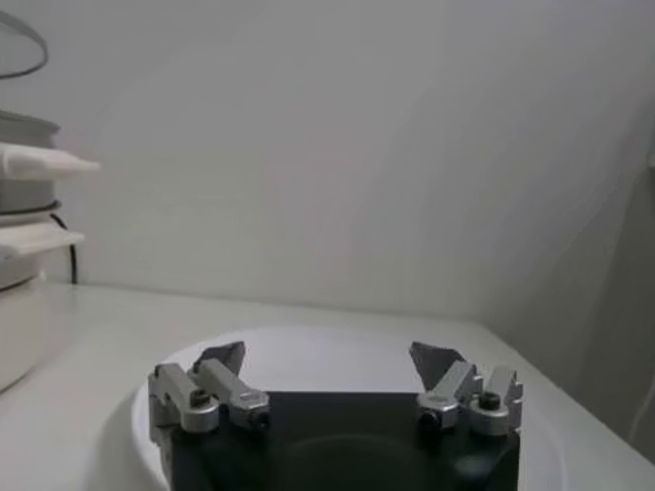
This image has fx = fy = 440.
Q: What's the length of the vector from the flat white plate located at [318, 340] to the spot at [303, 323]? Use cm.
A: 12.2 cm
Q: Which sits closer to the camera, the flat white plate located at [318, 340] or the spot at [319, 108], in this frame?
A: The flat white plate located at [318, 340]
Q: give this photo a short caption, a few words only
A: open gripper over a white round surface
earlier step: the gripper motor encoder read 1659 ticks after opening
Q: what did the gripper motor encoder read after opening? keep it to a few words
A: 1659 ticks
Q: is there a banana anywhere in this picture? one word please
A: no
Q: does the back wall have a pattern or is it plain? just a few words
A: plain, no pattern
